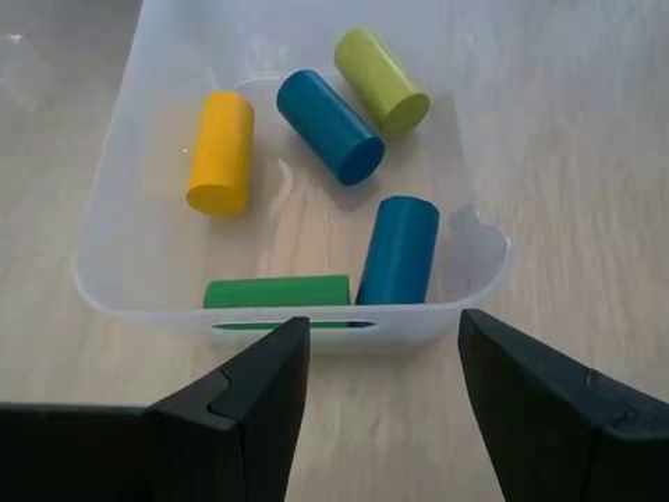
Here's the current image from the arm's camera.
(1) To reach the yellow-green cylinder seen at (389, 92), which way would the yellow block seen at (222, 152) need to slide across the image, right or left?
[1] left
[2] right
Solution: 2
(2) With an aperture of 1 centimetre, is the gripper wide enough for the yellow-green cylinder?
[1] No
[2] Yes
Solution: 1
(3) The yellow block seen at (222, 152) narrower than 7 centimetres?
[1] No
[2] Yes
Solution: 2
